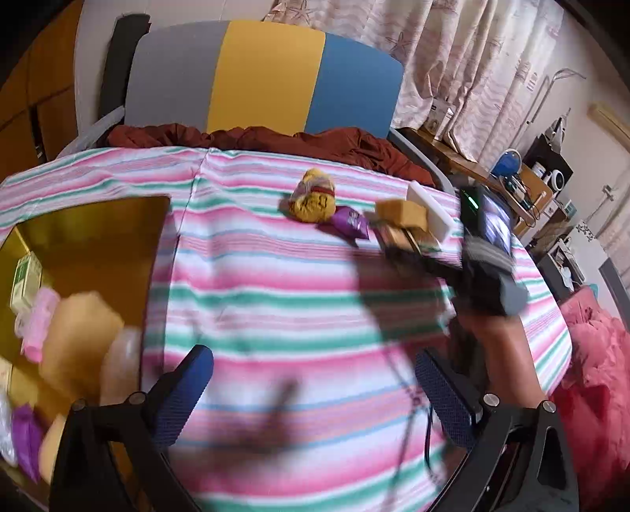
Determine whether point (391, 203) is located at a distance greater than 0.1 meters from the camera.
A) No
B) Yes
B)

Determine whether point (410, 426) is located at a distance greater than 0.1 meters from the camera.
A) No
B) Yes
B)

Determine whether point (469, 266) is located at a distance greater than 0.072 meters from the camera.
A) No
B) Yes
B)

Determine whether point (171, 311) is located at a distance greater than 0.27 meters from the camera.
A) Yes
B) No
B)

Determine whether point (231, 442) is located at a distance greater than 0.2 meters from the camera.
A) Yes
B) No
B)

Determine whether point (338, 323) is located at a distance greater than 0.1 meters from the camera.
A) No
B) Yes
B)

